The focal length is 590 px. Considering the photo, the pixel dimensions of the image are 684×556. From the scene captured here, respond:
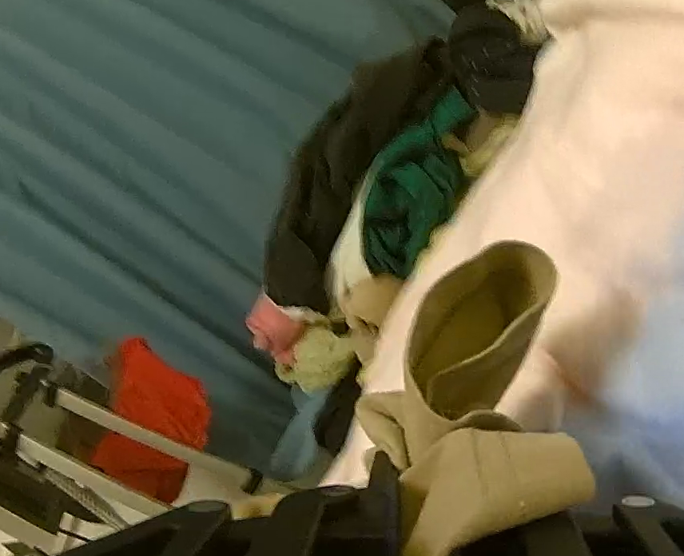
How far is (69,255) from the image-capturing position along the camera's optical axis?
4.074 ft

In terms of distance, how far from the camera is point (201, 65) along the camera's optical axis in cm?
124.0

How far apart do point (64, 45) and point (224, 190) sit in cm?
53.3

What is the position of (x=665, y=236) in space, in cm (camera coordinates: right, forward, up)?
(9.9, 16.4, 1.4)

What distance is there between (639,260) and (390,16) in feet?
3.874

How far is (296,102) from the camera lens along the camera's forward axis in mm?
1279

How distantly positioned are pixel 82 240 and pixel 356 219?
2.388ft

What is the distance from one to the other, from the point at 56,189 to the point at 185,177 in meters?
0.313

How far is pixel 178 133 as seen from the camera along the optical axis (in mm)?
1267

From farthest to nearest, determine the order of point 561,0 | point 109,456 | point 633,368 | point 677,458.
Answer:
point 109,456 → point 561,0 → point 633,368 → point 677,458

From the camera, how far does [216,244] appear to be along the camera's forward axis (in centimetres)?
131.4

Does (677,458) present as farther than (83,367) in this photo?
No

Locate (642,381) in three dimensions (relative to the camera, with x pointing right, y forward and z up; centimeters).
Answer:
(8.4, 15.1, -2.9)

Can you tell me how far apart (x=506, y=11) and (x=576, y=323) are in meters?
0.917

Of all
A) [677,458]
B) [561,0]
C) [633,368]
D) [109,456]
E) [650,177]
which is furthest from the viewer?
[109,456]

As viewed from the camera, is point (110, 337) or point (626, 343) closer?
point (626, 343)

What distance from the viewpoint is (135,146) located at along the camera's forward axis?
1261 mm

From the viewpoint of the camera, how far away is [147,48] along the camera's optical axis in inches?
48.34

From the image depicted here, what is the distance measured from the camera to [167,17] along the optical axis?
1221 mm

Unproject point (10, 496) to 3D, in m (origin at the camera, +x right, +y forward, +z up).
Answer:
(-1.017, 1.498, -0.622)

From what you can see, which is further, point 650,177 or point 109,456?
point 109,456

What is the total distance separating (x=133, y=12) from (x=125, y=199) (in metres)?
0.430

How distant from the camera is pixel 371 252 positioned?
2.906 feet
